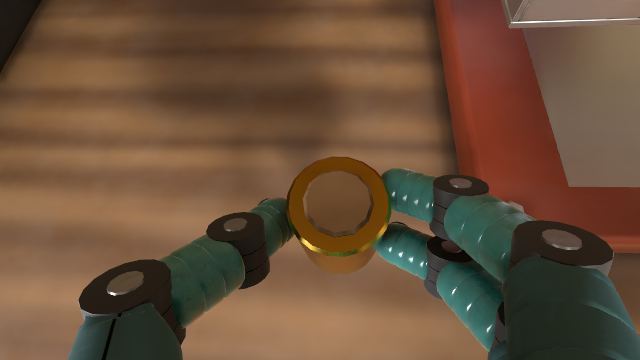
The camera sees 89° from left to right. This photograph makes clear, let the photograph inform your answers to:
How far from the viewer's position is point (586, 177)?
7.67 inches

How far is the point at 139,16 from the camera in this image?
1.078 feet

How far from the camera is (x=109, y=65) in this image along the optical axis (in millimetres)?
303

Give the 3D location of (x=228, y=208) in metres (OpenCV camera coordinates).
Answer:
(-0.066, 0.021, 0.236)

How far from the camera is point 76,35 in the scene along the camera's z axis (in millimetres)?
324

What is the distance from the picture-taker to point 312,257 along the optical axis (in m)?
0.13

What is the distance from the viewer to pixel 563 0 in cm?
14.3

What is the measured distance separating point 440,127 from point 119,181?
250 millimetres

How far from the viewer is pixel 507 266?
76mm

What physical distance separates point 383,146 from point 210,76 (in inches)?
6.48

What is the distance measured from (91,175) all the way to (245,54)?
162mm

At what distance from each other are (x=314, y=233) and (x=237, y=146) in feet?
0.55

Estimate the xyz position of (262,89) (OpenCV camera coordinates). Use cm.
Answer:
(-4.9, -7.7, 27.9)

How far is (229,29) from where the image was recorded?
31.2 cm

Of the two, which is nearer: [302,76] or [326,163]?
[326,163]

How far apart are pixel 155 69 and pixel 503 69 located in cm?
28.8

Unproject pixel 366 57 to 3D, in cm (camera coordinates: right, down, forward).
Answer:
(4.1, -10.7, 28.5)

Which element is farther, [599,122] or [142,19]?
[142,19]

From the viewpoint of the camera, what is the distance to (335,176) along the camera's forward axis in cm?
11.2

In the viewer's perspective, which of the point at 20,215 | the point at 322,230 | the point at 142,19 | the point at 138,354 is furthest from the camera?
the point at 142,19

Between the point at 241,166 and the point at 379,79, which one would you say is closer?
the point at 241,166

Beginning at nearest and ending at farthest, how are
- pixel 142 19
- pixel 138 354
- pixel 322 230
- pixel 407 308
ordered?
1. pixel 138 354
2. pixel 322 230
3. pixel 407 308
4. pixel 142 19

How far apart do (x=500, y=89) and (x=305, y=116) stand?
0.14m
